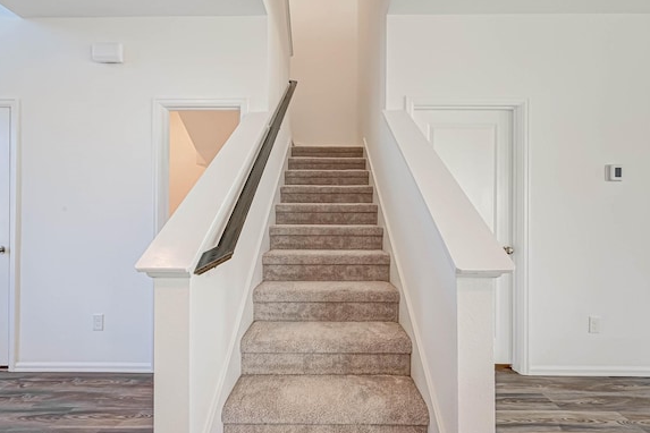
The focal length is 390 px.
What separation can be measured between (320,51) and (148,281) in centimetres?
381

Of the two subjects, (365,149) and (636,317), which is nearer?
(636,317)

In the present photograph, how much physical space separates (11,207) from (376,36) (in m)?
3.17

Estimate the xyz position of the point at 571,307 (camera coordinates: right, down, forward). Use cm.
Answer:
(174, 65, 278)

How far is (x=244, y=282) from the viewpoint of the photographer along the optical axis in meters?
2.03

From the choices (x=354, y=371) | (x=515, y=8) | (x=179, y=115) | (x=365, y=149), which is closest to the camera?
(x=354, y=371)

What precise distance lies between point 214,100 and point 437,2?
1695 millimetres

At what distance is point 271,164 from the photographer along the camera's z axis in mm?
2930

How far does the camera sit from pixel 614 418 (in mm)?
2188

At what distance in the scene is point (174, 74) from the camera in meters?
2.88

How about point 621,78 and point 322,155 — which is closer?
point 621,78

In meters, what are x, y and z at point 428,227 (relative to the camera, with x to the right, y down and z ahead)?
(0.44, 0.05, 1.67)

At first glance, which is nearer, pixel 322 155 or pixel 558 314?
pixel 558 314

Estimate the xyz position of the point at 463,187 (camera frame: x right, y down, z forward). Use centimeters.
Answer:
(102, -22, 289)

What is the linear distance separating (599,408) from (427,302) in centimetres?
151

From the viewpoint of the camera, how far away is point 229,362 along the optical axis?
1705 mm

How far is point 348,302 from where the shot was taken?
2.16m

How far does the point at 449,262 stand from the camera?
1363 mm

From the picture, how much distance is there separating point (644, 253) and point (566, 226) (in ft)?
1.87

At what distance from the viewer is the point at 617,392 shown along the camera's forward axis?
8.22 ft

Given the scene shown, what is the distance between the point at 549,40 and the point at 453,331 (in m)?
2.47

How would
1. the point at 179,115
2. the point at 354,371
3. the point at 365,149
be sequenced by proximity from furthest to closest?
the point at 179,115 > the point at 365,149 > the point at 354,371

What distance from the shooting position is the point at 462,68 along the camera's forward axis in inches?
110
